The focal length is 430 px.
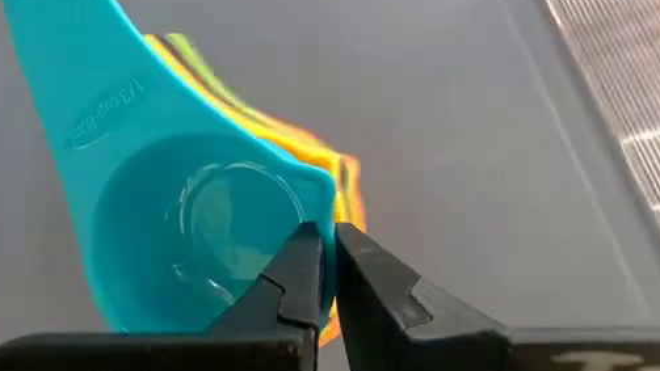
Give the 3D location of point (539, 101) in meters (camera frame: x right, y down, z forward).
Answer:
(0.106, -0.043, 0.225)

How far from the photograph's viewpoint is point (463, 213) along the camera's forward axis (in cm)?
21.1

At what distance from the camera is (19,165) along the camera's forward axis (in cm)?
20.8

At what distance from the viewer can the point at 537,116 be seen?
0.734ft

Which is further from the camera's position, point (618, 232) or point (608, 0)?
point (608, 0)

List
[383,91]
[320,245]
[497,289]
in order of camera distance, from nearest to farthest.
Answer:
[320,245], [497,289], [383,91]

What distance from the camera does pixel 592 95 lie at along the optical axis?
0.227m

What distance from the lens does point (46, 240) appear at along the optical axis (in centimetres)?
20.0

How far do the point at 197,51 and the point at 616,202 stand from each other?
224 millimetres

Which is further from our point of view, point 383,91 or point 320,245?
point 383,91

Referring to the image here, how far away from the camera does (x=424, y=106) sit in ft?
0.731

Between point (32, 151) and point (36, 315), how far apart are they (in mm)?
83

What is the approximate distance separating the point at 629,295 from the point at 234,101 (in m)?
0.209

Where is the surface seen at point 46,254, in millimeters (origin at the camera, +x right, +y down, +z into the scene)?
(-139, 34, 198)

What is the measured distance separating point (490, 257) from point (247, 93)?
0.473 feet

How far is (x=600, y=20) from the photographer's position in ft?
0.772

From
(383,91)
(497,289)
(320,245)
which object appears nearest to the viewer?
(320,245)

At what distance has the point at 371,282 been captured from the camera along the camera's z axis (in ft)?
0.246

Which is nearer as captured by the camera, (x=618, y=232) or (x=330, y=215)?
(x=330, y=215)

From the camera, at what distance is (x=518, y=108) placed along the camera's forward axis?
224mm

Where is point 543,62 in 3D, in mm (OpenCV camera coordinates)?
(111, -64, 230)

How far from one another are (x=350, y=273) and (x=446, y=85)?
166 millimetres

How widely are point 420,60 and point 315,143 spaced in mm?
72
